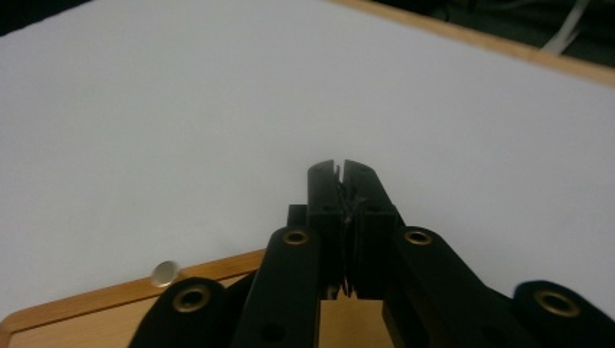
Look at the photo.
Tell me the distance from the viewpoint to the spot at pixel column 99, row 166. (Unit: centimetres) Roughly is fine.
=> Roughly 21 cm from the viewpoint.
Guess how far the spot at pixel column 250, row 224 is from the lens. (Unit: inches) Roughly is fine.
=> 7 in.
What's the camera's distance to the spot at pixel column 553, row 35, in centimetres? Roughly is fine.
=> 139 cm from the camera.
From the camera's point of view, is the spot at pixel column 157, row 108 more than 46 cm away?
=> no
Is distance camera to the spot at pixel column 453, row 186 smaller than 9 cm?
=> no
